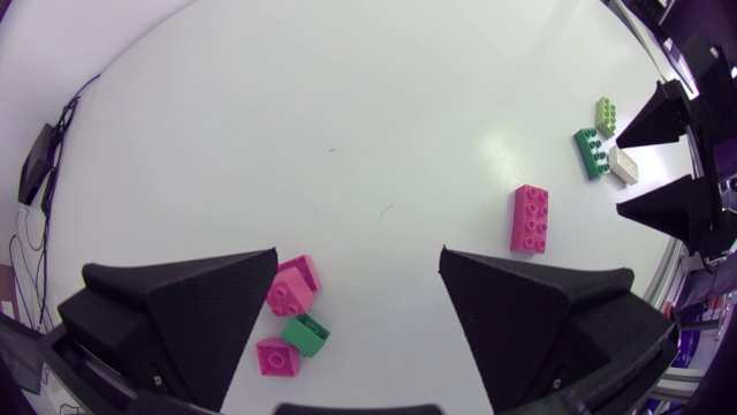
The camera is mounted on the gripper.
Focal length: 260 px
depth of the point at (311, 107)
Approximately 265mm.
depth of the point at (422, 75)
Approximately 273mm.
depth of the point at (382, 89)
Approximately 268mm.
